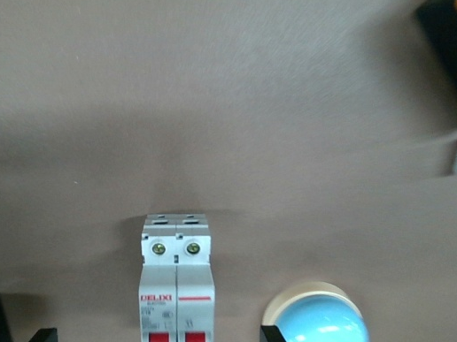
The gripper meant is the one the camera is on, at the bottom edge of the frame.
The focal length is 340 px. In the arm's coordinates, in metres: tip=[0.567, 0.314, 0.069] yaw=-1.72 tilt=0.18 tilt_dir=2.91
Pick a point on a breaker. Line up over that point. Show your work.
Breaker: pixel (177, 295)
Spot straight below the gripper: (160, 322)
Error right in the image ≈ 0.009 m
Error up in the image ≈ 0.015 m
Image right, in the arm's axes = (cos(yaw), sin(yaw)) = (cos(-1.72), sin(-1.72)) = (-0.149, -0.989)
Image up, in the arm's axes = (-sin(yaw), cos(yaw)) = (0.989, -0.149)
Move = error right × image right + error up × image up = 0.009 × (-0.149, -0.989) + 0.015 × (0.989, -0.149) = (0.013, -0.011) m
New position = tip + move = (0.567, 0.314) + (0.013, -0.011) = (0.580, 0.303) m
Length of the move = √(0.013² + (-0.011)²) = 0.017 m
Lined up before the move (within 0.02 m)? 0.017 < 0.02, so yes
